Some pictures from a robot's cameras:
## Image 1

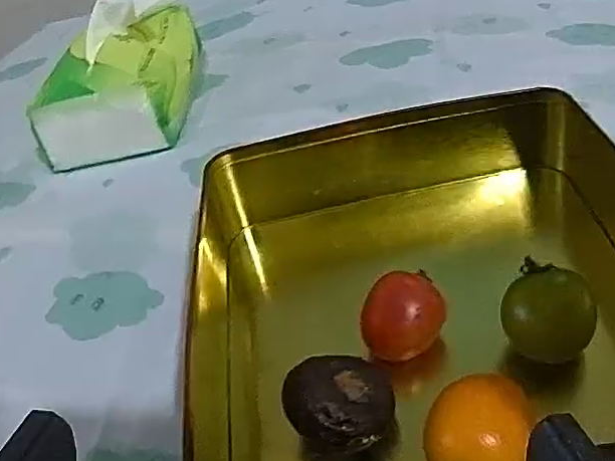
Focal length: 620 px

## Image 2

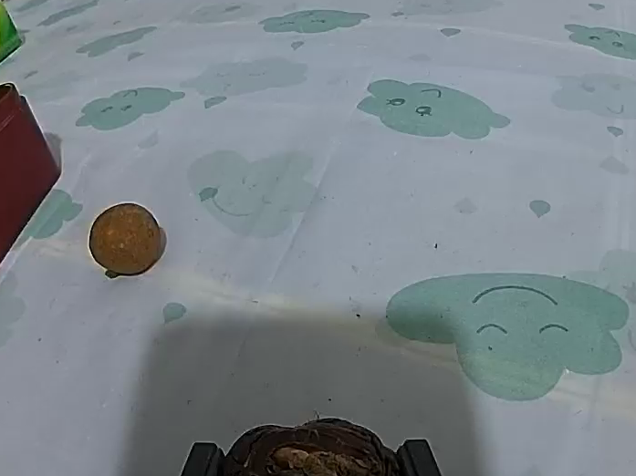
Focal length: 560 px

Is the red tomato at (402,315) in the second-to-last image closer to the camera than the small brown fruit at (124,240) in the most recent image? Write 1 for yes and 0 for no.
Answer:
0
